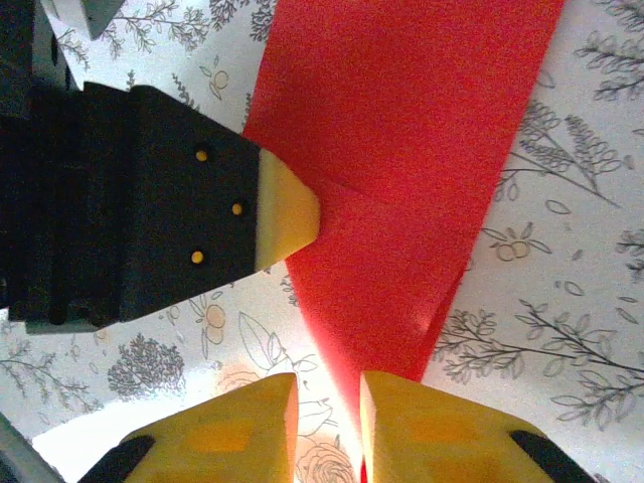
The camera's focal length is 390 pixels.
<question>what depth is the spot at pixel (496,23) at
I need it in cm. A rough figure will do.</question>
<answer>12 centimetres or so.</answer>
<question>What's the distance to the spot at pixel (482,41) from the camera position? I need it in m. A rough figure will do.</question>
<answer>Roughly 0.12 metres from the viewpoint.</answer>
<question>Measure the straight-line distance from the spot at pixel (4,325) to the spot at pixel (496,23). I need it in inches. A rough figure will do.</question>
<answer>It comes to 12 inches.</answer>
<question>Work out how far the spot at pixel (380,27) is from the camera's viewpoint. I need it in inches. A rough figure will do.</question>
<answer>About 5 inches from the camera.</answer>
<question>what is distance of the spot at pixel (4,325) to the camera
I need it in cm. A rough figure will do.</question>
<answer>About 25 centimetres.</answer>
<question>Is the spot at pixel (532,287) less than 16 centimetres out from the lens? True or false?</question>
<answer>true</answer>
